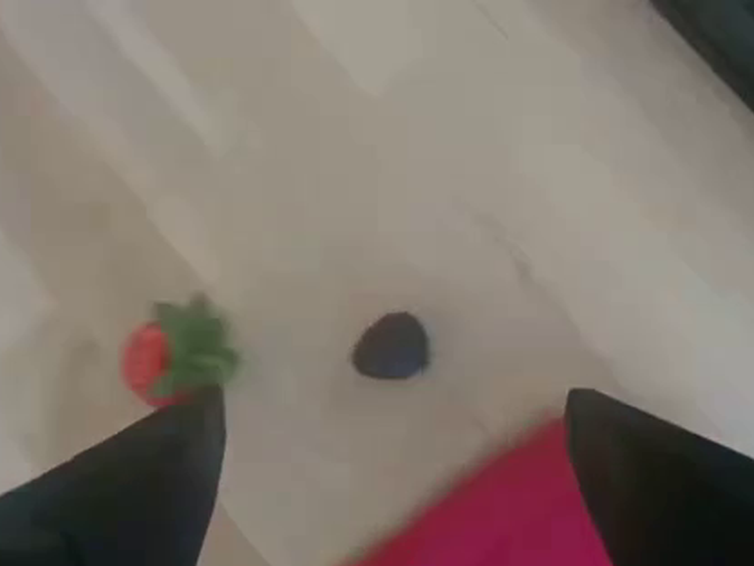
Q: Which way would a fan aimed from the strawberry located at column 169, row 353 at the dark berry located at column 391, row 346 push the air, right or left as seen by the camera?
A: Right.
Q: Moving the center of a region of interest from the dark berry located at column 391, row 346 over to the strawberry located at column 169, row 353, is the horizontal move to the left or right?
A: Left.
